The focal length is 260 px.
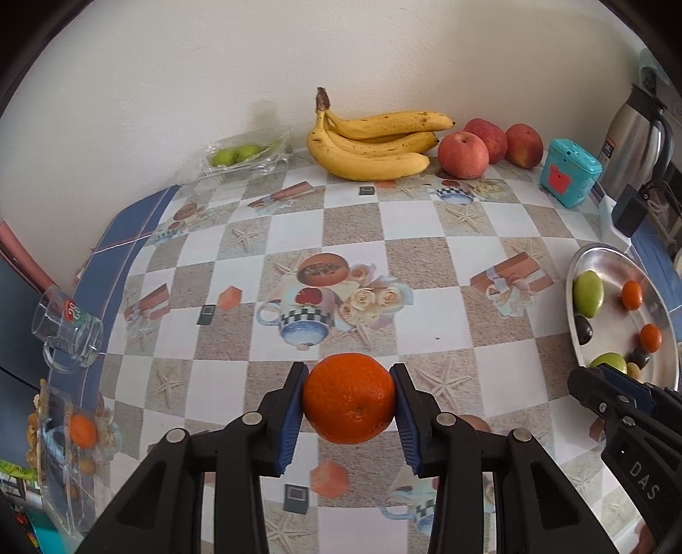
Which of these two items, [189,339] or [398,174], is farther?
[398,174]

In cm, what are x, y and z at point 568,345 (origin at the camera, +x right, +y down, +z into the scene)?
(21.4, 4.3, 18.1)

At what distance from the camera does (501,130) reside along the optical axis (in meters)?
0.292

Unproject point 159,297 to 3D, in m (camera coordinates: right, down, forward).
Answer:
(-0.237, -0.003, 0.272)

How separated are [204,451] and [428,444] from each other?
0.220 feet

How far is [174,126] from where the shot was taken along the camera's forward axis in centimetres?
33.8

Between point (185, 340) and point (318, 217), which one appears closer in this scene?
point (185, 340)

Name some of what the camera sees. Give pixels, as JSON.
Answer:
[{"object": "teal box", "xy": [569, 173]}, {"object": "plate", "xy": [573, 273]}, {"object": "glass mug", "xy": [68, 330]}]

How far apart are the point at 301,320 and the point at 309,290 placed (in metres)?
0.032

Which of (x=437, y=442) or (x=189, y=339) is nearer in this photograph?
(x=437, y=442)

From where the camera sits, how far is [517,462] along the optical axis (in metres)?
0.050

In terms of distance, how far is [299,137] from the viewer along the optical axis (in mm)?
390

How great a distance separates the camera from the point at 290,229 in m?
0.291

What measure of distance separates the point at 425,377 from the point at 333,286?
0.118 meters

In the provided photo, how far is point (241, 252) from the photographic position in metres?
0.285

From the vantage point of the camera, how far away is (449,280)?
0.234 m

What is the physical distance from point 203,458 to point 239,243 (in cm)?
27.3

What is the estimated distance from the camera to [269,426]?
7.1 centimetres
